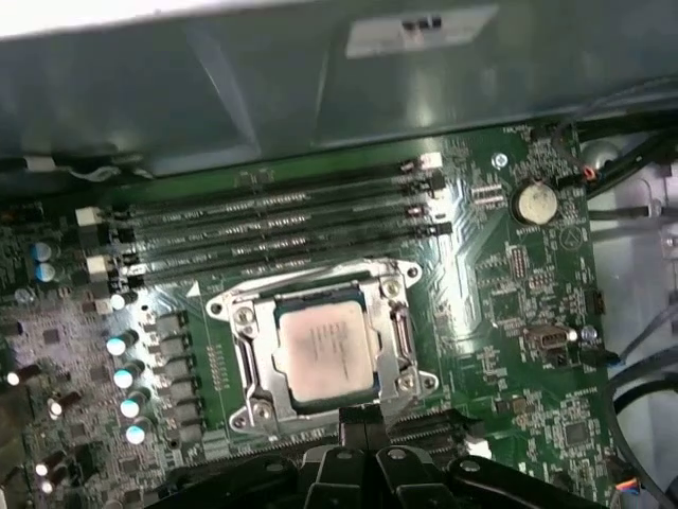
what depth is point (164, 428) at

Roughly 19.6 centimetres.

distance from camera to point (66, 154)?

Roughly 14.0 centimetres.

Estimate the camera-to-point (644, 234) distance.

Roughly 23.1 centimetres.

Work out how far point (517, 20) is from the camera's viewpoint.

Roughly 9.1 centimetres.

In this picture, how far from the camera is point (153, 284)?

Roughly 19.1 centimetres.

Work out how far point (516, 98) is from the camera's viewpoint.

Roughly 15.9 centimetres.

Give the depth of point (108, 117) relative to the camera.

Roughly 10.9 centimetres.

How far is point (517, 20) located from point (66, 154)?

Roughly 14.1 centimetres.

